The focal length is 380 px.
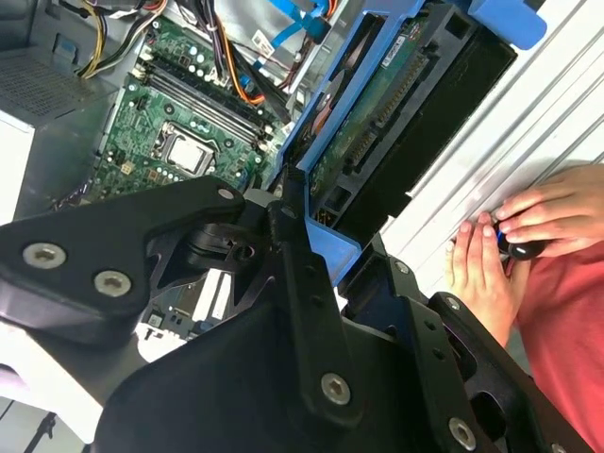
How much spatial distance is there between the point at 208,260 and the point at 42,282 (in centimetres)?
4.9

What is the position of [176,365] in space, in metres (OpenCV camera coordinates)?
(-0.022, 0.025, 0.066)

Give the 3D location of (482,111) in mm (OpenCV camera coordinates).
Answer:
(212, -130, 433)

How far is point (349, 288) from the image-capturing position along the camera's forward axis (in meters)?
0.136

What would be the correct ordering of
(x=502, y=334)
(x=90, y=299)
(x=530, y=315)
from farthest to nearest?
(x=530, y=315) > (x=502, y=334) > (x=90, y=299)

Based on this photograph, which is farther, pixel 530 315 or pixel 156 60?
pixel 530 315

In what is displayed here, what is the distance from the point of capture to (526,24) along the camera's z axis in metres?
0.097

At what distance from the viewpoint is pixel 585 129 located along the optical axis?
437 mm

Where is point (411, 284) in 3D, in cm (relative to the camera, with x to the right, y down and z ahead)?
(3.7, 2.0, 12.4)

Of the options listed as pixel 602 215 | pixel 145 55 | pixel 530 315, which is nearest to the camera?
pixel 145 55

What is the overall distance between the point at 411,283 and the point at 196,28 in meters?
0.371

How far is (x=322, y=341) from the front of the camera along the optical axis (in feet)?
0.243

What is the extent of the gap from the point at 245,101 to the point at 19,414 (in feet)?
5.339

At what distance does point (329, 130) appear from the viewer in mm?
149

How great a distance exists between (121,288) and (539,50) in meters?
0.482

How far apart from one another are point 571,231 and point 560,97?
0.502ft

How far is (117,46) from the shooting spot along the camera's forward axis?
1.298ft

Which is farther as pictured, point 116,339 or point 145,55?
point 145,55

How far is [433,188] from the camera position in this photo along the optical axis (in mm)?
484

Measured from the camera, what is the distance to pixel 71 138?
367 millimetres

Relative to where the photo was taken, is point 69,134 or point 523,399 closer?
point 523,399

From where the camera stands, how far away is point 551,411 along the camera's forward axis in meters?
0.091
